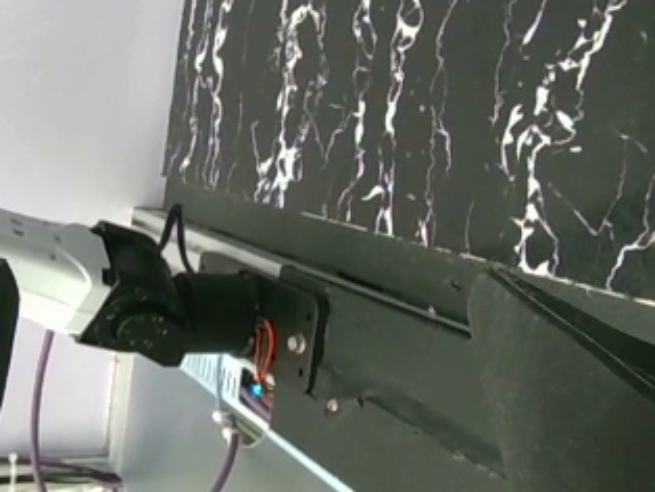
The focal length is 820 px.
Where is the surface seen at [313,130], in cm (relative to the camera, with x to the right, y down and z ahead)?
(-1.0, -8.6, 60.2)

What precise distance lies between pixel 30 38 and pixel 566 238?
2.023 feet

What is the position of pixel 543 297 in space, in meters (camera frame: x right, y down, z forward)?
(0.033, 0.008, 0.130)

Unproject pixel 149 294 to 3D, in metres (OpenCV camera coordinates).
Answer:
(-0.122, 0.033, 0.554)

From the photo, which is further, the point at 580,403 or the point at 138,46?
the point at 138,46

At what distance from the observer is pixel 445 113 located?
483 millimetres

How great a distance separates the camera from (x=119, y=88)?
0.87 m

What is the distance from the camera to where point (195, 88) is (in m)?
0.79

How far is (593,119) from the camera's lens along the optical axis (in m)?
0.40

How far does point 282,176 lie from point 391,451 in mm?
233

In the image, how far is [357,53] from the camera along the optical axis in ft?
1.84

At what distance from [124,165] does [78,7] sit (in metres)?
0.18

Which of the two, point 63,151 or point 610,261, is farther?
point 63,151

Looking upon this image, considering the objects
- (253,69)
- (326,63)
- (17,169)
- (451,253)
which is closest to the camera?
(451,253)

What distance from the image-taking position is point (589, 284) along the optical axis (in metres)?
0.40

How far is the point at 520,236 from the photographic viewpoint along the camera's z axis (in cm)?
43.2

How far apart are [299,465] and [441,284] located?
18.7 cm

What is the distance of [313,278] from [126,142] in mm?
388

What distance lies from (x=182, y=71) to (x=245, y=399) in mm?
348

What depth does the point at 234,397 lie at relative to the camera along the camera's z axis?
67.4 centimetres

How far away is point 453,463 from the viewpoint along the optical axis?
45.8 cm

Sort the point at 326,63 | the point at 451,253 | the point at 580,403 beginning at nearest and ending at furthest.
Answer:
the point at 580,403 < the point at 451,253 < the point at 326,63

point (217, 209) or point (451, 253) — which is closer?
point (451, 253)
